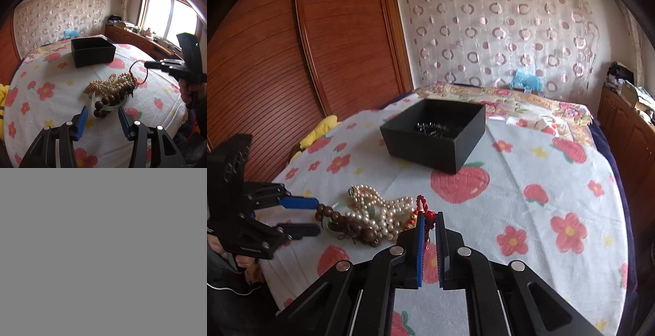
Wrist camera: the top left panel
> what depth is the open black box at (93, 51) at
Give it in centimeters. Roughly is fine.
approx. 20 cm
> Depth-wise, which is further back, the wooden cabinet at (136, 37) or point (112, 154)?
the wooden cabinet at (136, 37)
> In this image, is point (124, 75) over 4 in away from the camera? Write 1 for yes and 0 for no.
1
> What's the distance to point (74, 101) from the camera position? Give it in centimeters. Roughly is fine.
approx. 15 cm
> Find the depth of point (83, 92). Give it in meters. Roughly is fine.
approx. 0.17 m
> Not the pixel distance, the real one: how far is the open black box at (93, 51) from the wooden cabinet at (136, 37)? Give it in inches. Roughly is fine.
approx. 59 in
